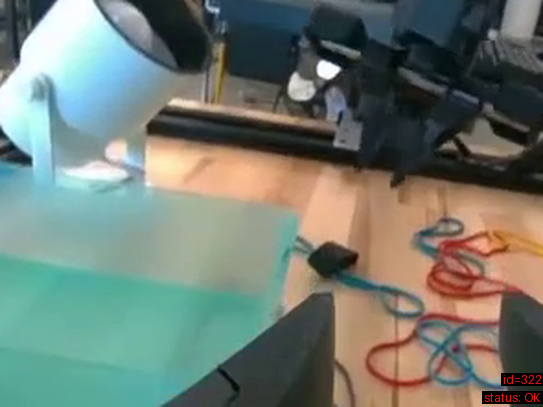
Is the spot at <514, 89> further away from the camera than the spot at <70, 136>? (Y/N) N.
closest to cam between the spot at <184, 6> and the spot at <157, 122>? The spot at <184, 6>.
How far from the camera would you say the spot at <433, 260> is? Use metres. 0.496 m.
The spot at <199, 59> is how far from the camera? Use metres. 0.494 m.
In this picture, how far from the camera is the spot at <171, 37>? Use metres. 0.507 m.
